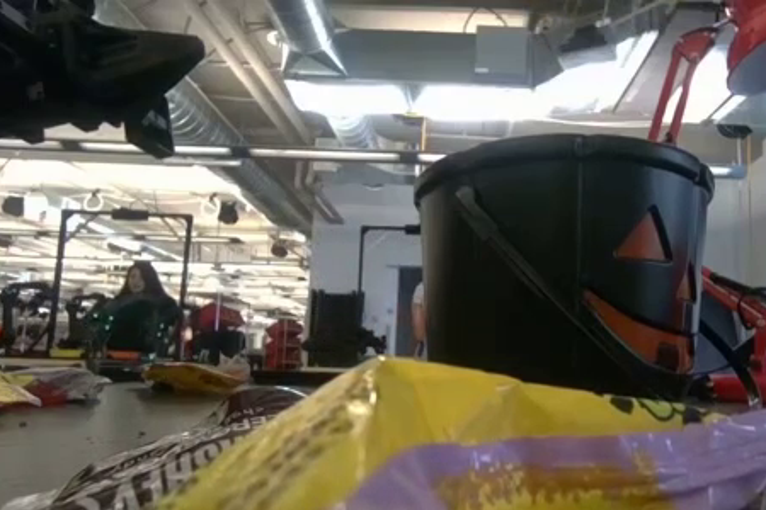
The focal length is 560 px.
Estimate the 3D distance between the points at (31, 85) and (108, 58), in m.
0.049
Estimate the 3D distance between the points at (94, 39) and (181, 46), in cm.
5.3
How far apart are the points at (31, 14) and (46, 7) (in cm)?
2.3
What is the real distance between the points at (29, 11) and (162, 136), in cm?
12.3
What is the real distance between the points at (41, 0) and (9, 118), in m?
0.082
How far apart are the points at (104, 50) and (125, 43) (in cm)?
1.4
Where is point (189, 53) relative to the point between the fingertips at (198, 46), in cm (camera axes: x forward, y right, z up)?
-0.6, -0.3, -0.7
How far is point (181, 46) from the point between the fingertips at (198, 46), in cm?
1.1
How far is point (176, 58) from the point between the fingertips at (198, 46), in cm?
1.8
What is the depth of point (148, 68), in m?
0.368
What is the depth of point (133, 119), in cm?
40.1
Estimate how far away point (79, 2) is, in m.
0.404
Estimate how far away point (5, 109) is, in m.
0.368
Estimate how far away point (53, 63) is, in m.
0.361
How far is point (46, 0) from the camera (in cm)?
37.8
